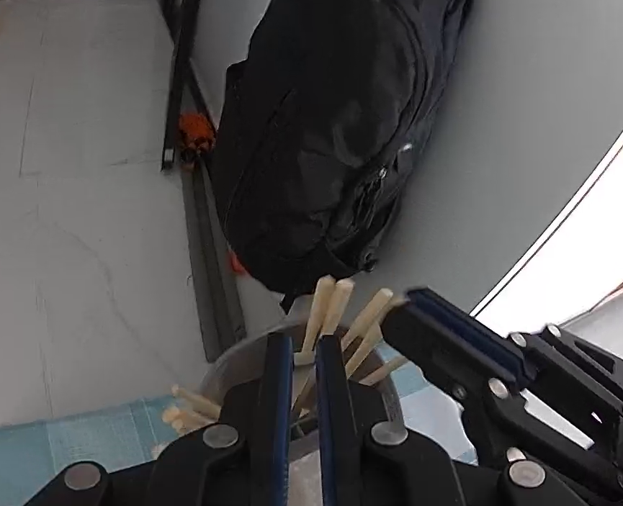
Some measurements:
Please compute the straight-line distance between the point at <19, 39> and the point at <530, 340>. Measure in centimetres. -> 192.6 cm
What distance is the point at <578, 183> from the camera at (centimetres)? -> 32.8 cm
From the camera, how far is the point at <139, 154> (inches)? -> 43.5 in
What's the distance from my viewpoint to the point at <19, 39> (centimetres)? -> 133.3 cm
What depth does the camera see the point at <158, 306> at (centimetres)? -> 85.1 cm
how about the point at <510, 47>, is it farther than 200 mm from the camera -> Yes
